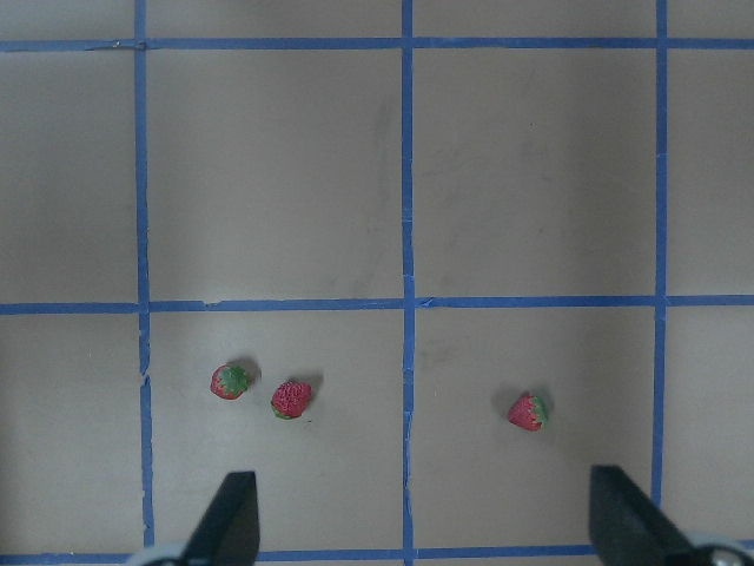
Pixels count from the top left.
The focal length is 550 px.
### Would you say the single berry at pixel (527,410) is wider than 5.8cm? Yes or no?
no

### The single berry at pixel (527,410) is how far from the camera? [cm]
49.2cm, roughly.

